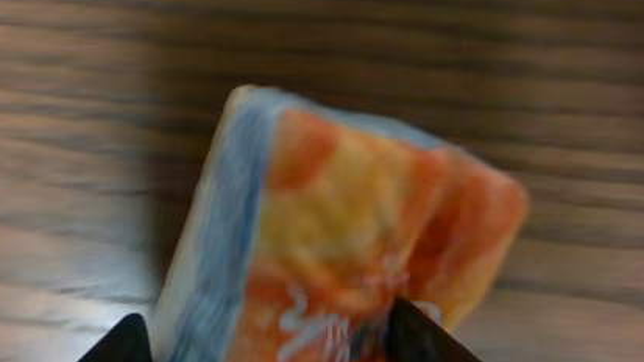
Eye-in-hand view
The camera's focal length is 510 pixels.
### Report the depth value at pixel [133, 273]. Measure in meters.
0.107

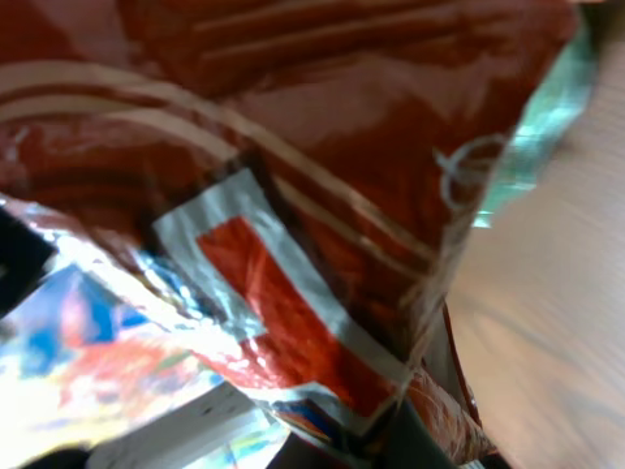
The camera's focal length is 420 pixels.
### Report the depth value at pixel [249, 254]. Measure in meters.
0.064

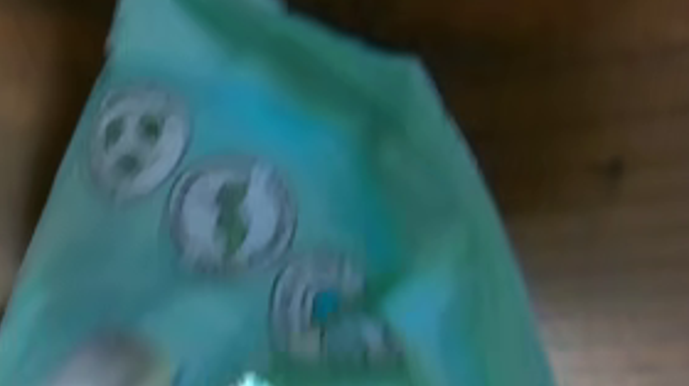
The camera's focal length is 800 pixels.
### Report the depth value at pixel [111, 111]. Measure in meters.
0.090

